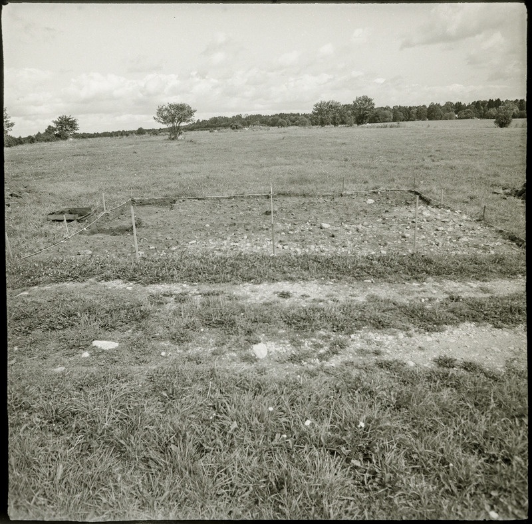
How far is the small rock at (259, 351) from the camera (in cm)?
488.7
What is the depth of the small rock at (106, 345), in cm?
507.0
